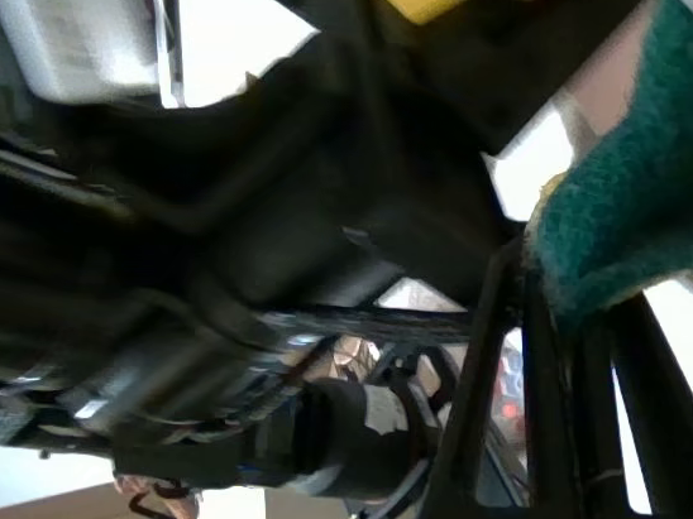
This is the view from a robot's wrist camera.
spatial distance the point at 159,214 to the point at 401,110 (meters) = 0.07
range to the point at 401,110 (meters) = 0.20
the point at 219,472 distance from lens (meters) = 0.50
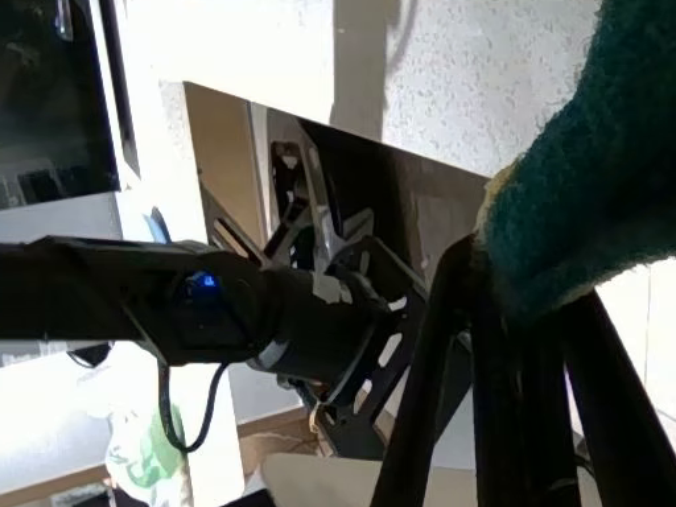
spatial distance the point at 326,310 to the point at 540,17 (meters) = 0.31
range to the point at 230,317 (meters) = 0.61
the point at 540,17 distance from lens (meters) = 0.41
